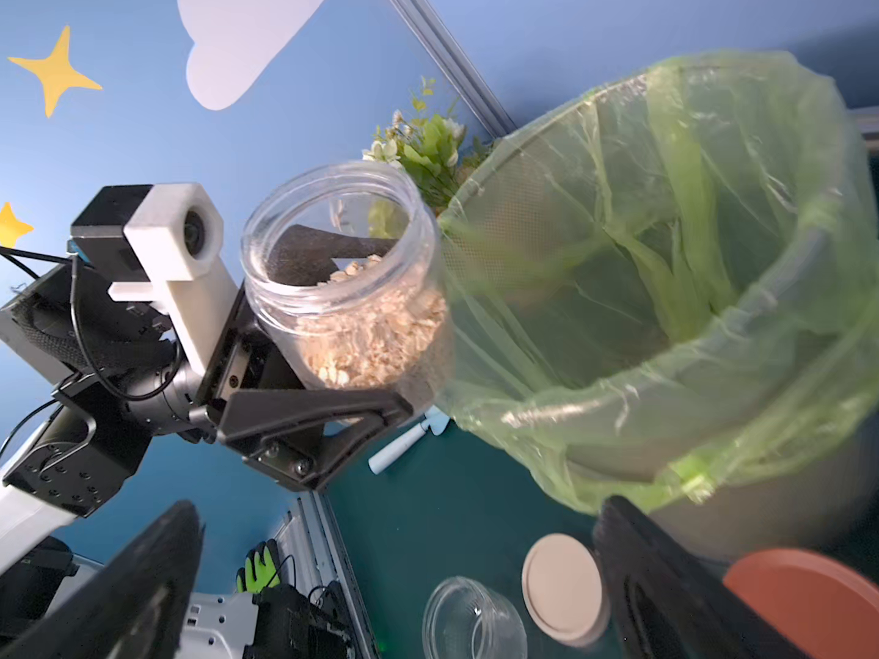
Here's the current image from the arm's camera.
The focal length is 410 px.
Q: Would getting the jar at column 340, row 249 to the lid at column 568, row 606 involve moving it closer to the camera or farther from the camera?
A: farther
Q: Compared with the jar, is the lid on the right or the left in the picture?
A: right
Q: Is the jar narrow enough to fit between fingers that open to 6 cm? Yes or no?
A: no
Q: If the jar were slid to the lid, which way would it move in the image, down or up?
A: down
